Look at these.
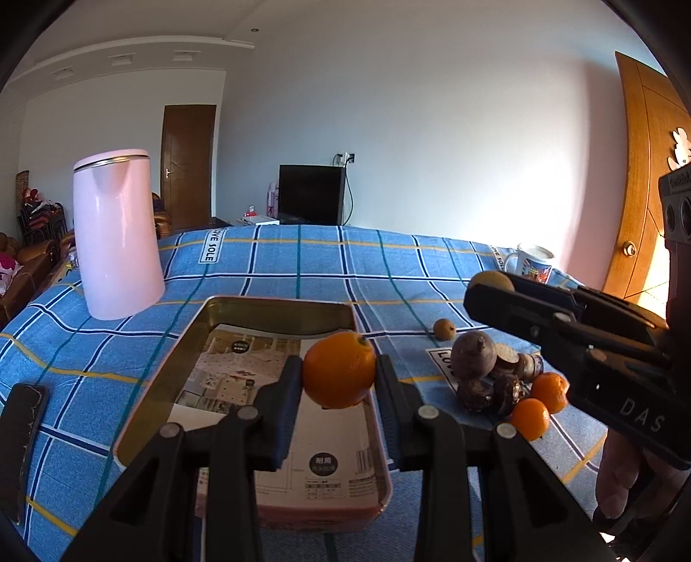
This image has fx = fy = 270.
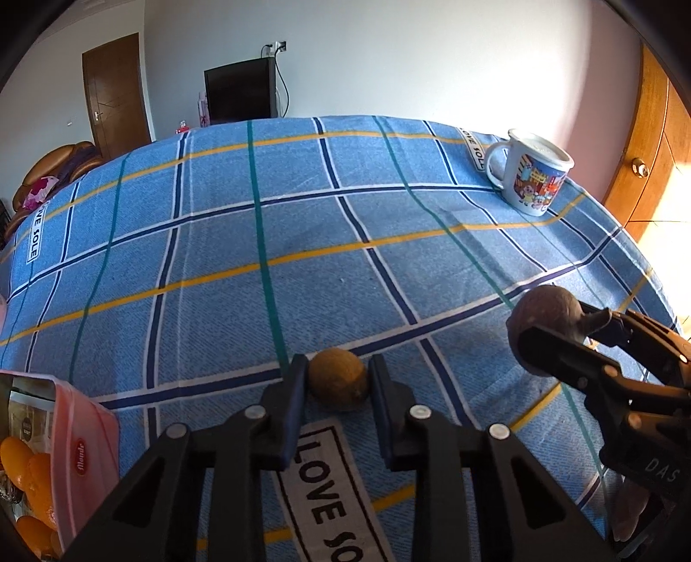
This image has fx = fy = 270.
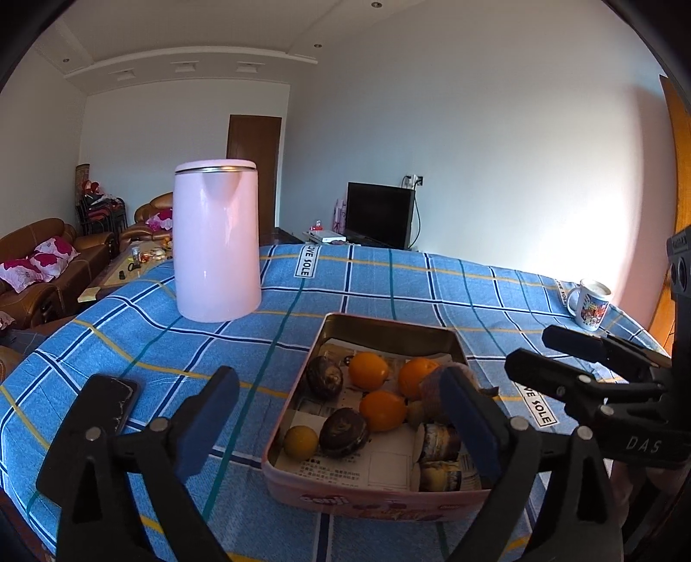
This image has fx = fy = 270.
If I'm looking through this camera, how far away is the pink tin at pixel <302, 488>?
11.6 cm
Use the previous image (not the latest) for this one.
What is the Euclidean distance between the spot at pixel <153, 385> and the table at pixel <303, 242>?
14.1 cm
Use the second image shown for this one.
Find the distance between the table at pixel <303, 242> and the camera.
19.3 cm
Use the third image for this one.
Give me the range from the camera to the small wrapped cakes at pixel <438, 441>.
15.6 cm
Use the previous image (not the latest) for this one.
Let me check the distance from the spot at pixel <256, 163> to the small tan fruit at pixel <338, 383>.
22.6 cm
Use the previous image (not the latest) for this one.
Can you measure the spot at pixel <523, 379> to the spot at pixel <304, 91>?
155.3 cm
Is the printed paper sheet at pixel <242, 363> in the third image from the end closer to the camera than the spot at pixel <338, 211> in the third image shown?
yes
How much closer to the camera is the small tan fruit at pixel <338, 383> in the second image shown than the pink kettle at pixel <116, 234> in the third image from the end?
13.1 cm
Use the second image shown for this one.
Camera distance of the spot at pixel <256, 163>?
23.0 cm
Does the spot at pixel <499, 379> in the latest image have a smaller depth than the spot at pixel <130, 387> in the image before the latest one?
no
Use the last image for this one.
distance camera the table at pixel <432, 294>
45.4 cm
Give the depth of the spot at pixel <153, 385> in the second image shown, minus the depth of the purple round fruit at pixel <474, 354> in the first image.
-10.7 cm
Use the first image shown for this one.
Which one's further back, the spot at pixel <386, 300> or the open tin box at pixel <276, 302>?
the spot at pixel <386, 300>
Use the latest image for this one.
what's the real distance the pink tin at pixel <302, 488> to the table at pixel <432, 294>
40.2 cm
